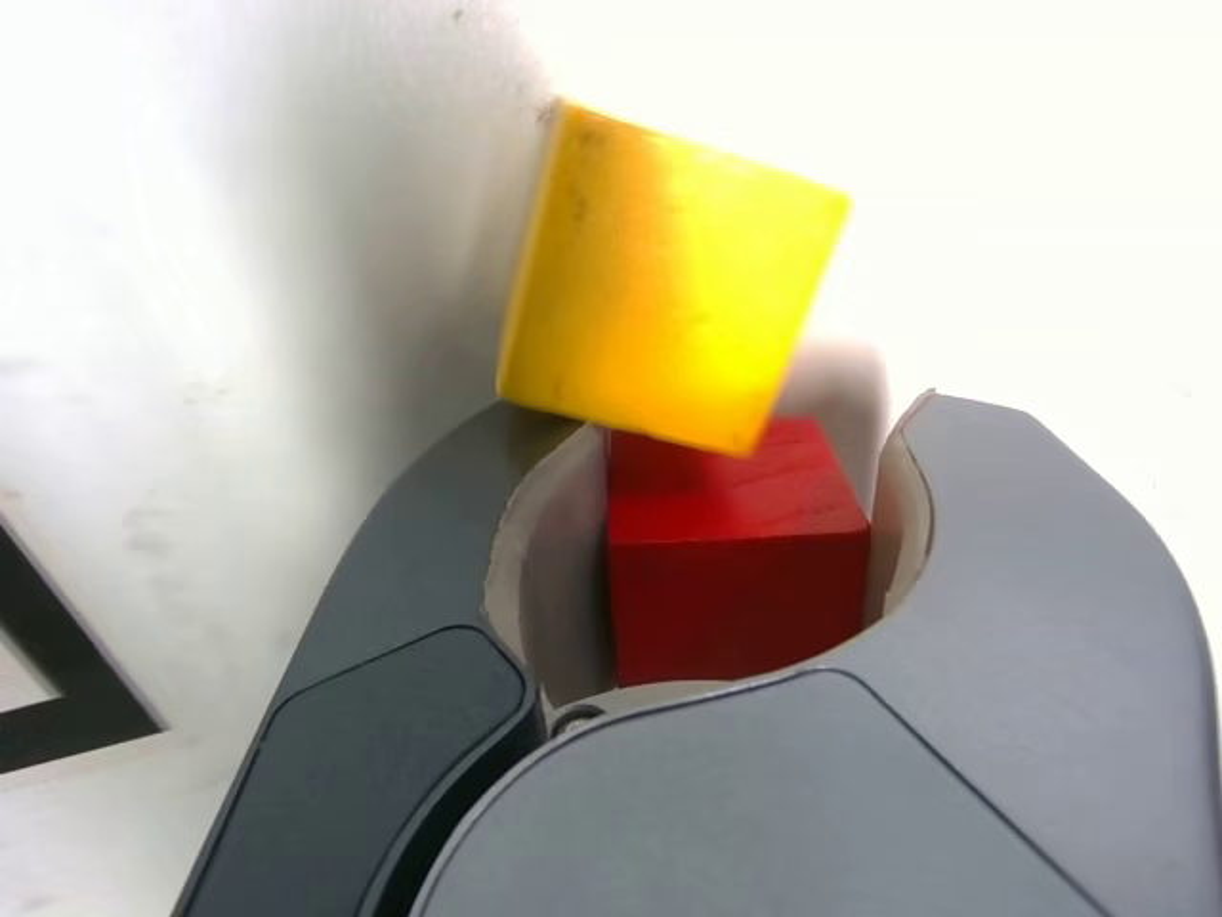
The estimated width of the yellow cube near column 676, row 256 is 4.0 centimetres.
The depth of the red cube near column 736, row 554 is 11.0 centimetres.
